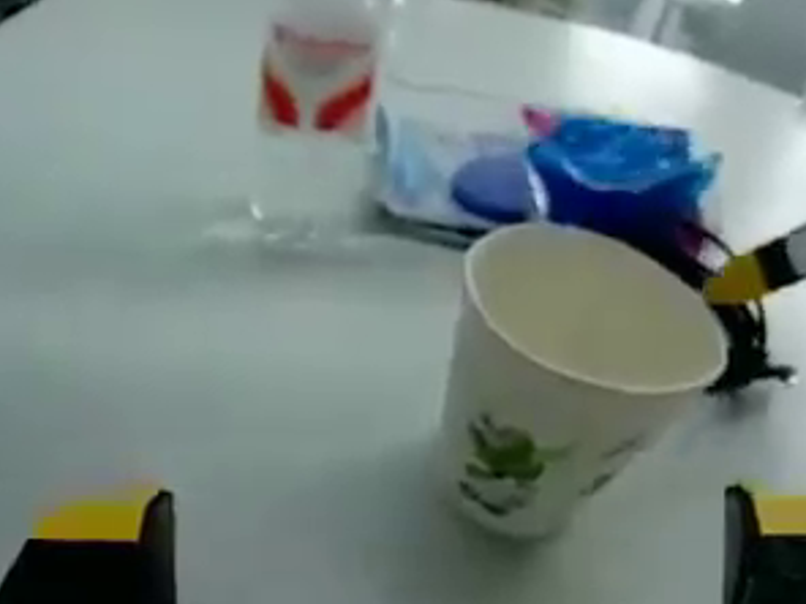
Distance from the plastic bottle at x=336, y=1 to the white paper cup at x=584, y=344? Measure in inches. Answer in JSON.
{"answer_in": 6.2}
The white paper cup — how long is it? Measure in inches. Answer in JSON.
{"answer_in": 3.4}
